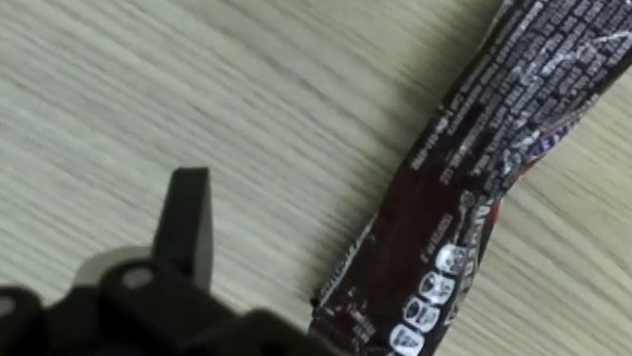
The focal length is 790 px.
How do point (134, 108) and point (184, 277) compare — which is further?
point (134, 108)

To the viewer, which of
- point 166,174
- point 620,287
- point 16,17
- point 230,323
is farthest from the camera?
point 620,287

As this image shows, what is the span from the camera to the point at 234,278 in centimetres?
22.5

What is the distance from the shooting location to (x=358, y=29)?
0.645ft

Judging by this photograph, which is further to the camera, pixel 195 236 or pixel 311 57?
pixel 311 57

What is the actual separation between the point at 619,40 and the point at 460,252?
0.059m

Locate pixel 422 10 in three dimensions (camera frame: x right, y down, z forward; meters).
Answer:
(0.026, -0.042, 0.196)

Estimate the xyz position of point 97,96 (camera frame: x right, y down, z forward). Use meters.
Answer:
(-0.055, -0.021, 0.198)

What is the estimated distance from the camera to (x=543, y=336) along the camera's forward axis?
245mm

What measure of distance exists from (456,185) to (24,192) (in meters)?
0.111

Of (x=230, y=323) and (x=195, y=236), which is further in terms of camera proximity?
(x=195, y=236)

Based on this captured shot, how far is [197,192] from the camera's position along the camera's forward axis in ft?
0.475

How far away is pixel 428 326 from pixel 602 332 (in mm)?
76

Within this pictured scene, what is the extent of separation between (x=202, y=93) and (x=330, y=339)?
0.074 meters

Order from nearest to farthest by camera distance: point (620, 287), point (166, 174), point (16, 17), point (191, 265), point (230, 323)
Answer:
point (230, 323) → point (191, 265) → point (16, 17) → point (166, 174) → point (620, 287)

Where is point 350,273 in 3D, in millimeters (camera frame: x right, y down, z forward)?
(9, 24, 209)

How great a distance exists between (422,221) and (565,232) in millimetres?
60

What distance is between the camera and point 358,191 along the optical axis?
217 millimetres

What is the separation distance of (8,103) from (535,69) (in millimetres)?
128

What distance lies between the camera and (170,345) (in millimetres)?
98

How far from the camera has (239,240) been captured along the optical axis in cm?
22.0

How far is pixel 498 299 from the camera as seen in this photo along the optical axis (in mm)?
237

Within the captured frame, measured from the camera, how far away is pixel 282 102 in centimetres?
20.3
